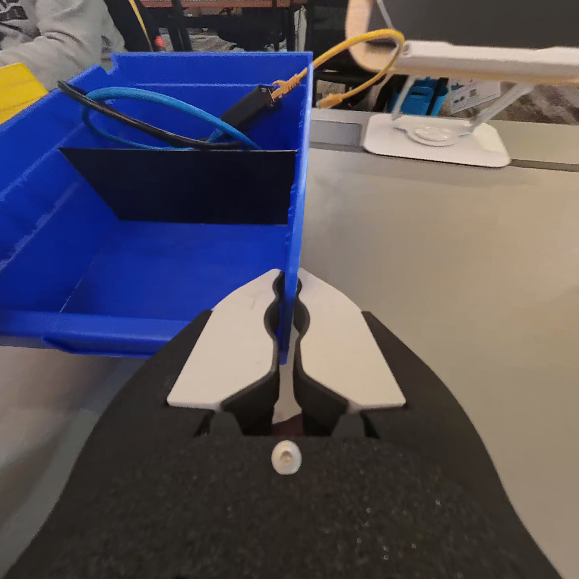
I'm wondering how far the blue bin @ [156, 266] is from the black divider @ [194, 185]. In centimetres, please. 8.1 cm
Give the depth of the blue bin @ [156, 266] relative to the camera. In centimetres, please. 22.3 cm
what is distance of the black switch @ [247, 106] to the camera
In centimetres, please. 22.7 cm
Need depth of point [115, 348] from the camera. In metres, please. 0.144 m
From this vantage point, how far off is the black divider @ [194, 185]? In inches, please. 8.3 in
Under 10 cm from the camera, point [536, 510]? no
